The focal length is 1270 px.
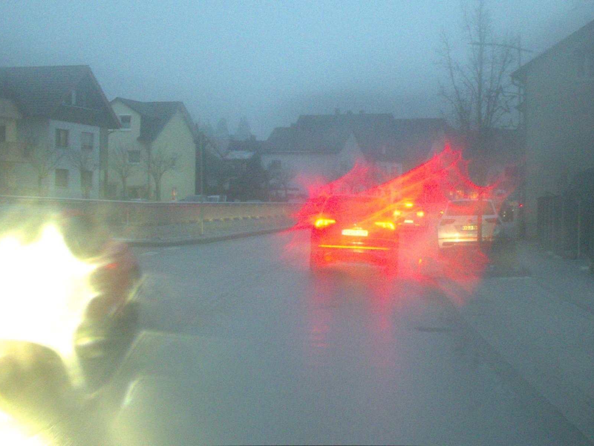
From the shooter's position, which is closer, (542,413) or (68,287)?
(542,413)

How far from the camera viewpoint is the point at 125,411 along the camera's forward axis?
8861 millimetres

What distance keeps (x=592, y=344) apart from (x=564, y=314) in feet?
10.5

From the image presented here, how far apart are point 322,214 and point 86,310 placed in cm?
1697

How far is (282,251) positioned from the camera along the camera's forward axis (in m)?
24.8

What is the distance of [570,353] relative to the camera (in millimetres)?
12047

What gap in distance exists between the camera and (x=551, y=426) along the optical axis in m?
8.72

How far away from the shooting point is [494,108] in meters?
26.3

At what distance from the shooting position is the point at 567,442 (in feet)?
26.8

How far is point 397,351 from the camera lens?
41.7 feet

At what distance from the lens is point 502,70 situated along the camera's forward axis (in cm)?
2628

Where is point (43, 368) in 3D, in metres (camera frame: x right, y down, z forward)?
(-2.06, 1.17, 10.35)

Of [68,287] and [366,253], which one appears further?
[366,253]

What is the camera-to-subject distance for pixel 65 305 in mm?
10678

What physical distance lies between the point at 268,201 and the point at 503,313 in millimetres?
37063

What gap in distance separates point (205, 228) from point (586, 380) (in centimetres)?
2987

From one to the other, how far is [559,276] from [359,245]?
152 inches

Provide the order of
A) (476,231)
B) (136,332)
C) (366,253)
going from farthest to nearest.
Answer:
(476,231), (366,253), (136,332)

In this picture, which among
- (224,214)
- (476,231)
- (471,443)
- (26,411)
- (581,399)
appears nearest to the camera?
(471,443)

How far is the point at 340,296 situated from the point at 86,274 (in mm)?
14070

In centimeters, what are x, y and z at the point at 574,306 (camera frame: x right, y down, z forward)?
(384, 115, 1761)

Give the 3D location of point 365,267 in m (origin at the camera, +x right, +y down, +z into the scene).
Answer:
(1.35, 0.86, 24.95)

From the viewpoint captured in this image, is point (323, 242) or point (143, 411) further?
point (323, 242)
